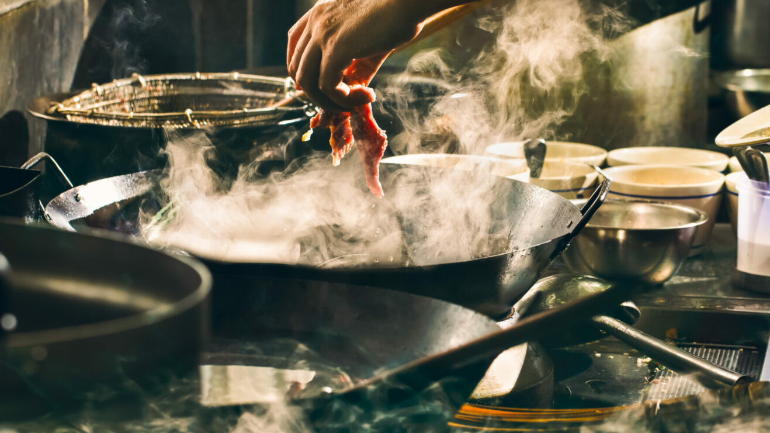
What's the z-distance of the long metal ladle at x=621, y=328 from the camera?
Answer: Approximately 106 centimetres.
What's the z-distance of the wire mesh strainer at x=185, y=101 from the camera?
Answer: Approximately 143 centimetres.
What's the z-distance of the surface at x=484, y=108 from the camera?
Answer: Approximately 150 centimetres.
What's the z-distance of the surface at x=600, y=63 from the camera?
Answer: Approximately 156 centimetres.
